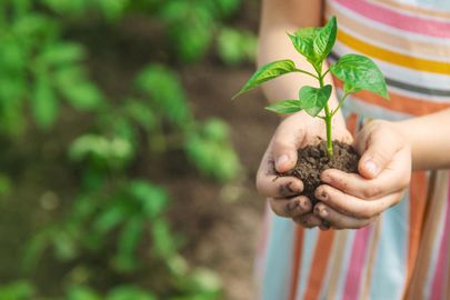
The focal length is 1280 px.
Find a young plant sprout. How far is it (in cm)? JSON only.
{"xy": [320, 93], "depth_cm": 102.4}
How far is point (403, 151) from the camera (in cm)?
113.1
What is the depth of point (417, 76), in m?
1.280
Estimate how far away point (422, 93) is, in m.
1.286
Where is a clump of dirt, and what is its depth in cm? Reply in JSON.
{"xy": [321, 163], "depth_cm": 108.1}
